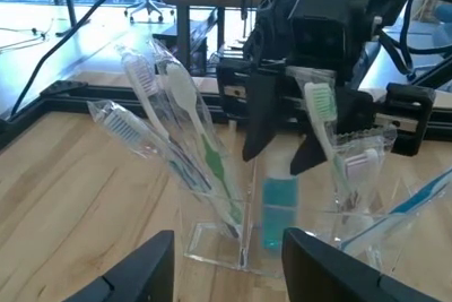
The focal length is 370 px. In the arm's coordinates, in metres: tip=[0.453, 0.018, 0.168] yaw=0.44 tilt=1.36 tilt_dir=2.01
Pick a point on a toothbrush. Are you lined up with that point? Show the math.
Toothbrush: at (182, 87)
Spot straight below the gripper: below the picture
Gap right in the picture ~ -0.021 m
Gap up in the picture ~ 0.140 m
Picture right, in the arm's axes = (cos(yaw), sin(yaw)) = (cos(0.44), sin(0.44)) = (0.905, 0.426)
Picture up, in the arm's axes = (-sin(yaw), cos(yaw)) = (-0.426, 0.905)
Move = gap right * picture right + gap up * picture up = -0.021 * (0.905, 0.426) + 0.140 * (-0.426, 0.905) = (-0.079, 0.118) m
Goal = tip + move = (0.453, 0.018) + (-0.079, 0.118) = (0.374, 0.136) m
Distance to move = sqrt((-0.079)**2 + 0.118**2) = 0.142 m
Lined up (within 0.02 m)? 0.142 >= 0.02, so no
